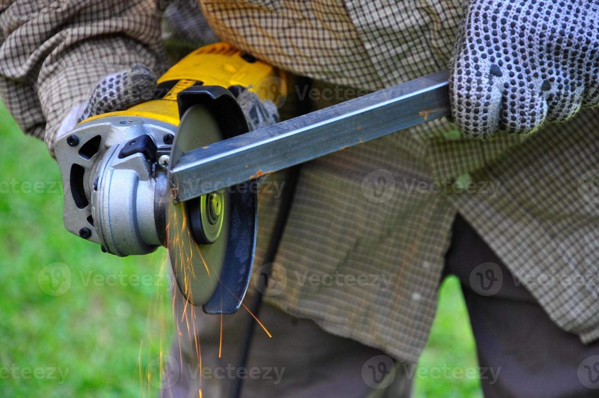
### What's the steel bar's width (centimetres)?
2.2 centimetres.

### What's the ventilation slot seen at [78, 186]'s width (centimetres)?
0.7 centimetres.

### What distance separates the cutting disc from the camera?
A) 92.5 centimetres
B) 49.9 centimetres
B

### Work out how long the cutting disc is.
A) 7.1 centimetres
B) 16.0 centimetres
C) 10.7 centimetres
C

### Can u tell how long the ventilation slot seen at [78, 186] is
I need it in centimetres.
2.5 centimetres.

